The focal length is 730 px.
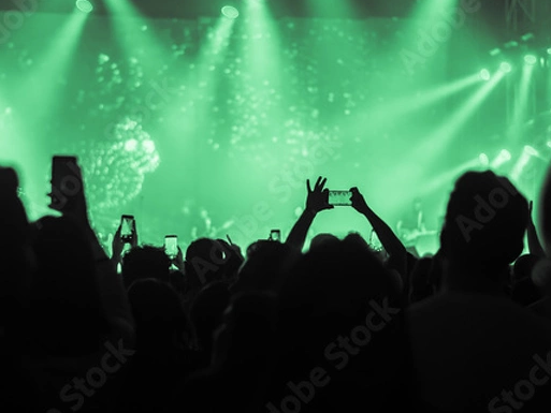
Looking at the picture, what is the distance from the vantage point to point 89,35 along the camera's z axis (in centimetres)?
1615

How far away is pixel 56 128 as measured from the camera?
16.5m

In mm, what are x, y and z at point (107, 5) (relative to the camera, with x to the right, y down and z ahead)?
(-3308, -3966, 14560)

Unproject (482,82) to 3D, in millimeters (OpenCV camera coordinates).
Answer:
(4289, -2578, 15166)

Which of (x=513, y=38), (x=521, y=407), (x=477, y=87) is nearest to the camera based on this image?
(x=521, y=407)

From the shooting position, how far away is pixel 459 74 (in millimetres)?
15554

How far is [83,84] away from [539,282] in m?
14.9

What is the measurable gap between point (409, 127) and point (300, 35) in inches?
125

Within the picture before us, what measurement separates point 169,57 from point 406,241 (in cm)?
658

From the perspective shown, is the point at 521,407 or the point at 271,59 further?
the point at 271,59

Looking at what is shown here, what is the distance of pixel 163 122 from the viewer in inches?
652

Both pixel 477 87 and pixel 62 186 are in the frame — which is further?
pixel 477 87

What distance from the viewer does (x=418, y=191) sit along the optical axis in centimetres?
1630

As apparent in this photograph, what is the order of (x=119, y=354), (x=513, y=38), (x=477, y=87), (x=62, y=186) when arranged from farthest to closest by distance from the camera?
(x=477, y=87) > (x=513, y=38) > (x=62, y=186) > (x=119, y=354)

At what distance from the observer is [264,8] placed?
584 inches

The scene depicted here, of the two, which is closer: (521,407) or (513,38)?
(521,407)

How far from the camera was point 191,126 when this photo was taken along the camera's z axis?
16.8 m

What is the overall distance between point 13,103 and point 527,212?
52.1 feet

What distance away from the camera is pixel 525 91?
45.2ft

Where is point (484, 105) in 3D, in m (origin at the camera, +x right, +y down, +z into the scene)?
(4.31, -2.08, 15.07)

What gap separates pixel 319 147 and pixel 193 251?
12.8m

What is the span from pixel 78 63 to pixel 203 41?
2.81 meters

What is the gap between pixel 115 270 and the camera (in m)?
2.41
